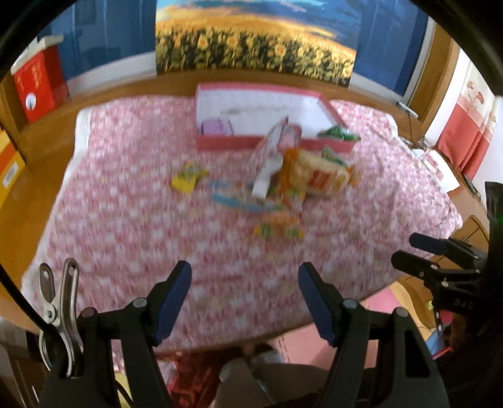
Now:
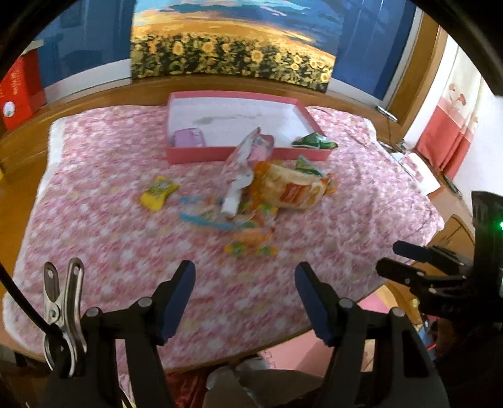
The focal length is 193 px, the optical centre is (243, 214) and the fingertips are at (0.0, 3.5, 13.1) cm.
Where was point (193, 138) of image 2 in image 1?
[222, 127]
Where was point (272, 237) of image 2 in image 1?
[299, 221]
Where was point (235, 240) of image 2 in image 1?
[264, 222]
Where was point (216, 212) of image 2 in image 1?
[246, 195]
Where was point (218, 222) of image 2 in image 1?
[247, 205]
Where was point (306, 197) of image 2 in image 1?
[331, 184]
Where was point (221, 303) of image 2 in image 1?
[249, 281]
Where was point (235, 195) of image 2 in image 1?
[265, 180]
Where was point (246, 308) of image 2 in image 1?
[274, 288]
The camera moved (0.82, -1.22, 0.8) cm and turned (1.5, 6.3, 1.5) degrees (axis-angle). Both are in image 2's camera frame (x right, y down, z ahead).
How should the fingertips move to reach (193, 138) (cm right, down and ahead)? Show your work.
Same point in image 1: (222, 127)
Lens distortion: small
Corrected for the turn = (222, 127) rotated by (-1.5, -6.3, -1.5) degrees = (198, 132)
Disparity in y = 132 − 138 = -6 px, too small to triangulate
Depth by eye ≈ 26.4 cm
Right of the camera ≈ -7.3 cm
Down from the camera ≈ -11.2 cm
Offset = (right, down, depth) − fingertips = (-7.3, -11.2, 26.4) − (0.0, 3.5, 13.1) = (-7.3, -14.7, 13.3) cm
Is that point where the fingertips would close? no
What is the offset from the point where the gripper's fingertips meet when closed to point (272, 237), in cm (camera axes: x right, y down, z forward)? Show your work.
Same point in image 1: (299, 221)
Lens distortion: small
Corrected for the turn = (299, 221) rotated by (-1.5, -6.3, -1.5) degrees = (277, 225)
Disparity in y = 225 − 237 = -12 px
Pixels from centre = 225 − 214 = 11 px
Depth = (focal length × move down − pixels from centre × move ahead) ÷ disparity = (193 × (-1.22) − 11 × 0.8) ÷ (-12) = (-235.46 − 8.8) ÷ (-12) = -244.26 ÷ (-12) = 20.4 cm
Right of the camera = (x − centre x) × depth ÷ focal length = (272 − 243) × 20.4 ÷ 193 = 3.1 cm
Down from the camera = (y − centre y) × depth ÷ focal length = (237 − 214) × 20.4 ÷ 193 = 2.4 cm
Offset = (right, down, depth) − fingertips = (3.1, 2.4, 20.4) − (0.0, 3.5, 13.1) = (3.1, -1.1, 7.3) cm
Is that point where the fingertips would close? no
